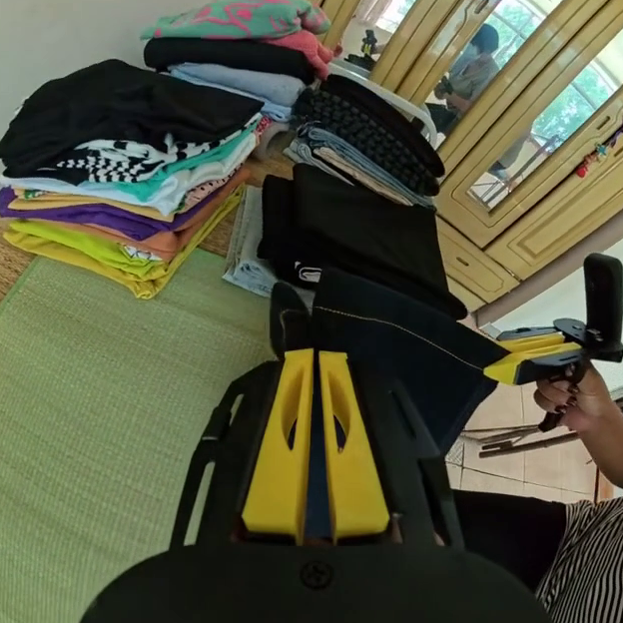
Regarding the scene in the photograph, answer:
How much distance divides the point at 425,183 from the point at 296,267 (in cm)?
47.2

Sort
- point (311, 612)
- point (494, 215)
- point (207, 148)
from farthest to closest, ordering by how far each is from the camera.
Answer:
point (494, 215)
point (207, 148)
point (311, 612)

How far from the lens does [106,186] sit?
0.268m

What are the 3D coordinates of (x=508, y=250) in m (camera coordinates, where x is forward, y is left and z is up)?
(1.229, -1.000, 0.354)

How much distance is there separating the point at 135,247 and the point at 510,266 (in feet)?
5.394

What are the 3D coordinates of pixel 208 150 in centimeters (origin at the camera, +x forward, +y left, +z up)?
(34.7, 14.1, 22.9)

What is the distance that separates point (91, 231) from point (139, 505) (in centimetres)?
37.7

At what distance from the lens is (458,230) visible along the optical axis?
123.6cm

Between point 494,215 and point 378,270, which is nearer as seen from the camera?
point 378,270

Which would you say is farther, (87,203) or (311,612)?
(87,203)

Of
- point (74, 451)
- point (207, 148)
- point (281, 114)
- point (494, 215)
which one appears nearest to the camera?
point (74, 451)

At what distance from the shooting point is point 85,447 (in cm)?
25.6

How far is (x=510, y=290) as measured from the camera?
4.804 feet

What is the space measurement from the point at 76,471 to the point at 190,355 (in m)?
0.226

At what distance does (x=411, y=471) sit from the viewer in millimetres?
65

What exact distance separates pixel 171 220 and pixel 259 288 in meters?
0.175

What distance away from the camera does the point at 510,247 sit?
121.0 centimetres

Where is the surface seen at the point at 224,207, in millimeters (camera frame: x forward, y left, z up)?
(537, 173, 214)

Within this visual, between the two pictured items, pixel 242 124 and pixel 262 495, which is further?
pixel 242 124

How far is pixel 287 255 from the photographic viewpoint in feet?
1.286

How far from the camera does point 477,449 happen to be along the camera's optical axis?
114.2 centimetres

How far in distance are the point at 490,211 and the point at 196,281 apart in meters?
1.308

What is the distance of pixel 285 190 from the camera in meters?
0.452
